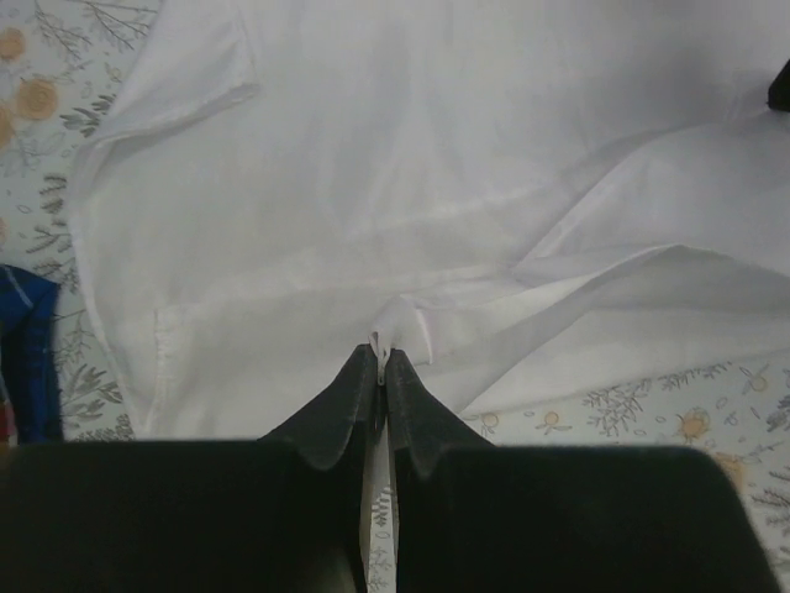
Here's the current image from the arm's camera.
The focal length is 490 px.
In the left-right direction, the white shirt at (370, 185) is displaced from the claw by 9 mm to the left.
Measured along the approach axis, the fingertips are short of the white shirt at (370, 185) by 171 mm.
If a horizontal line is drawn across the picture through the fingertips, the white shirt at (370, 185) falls above it.
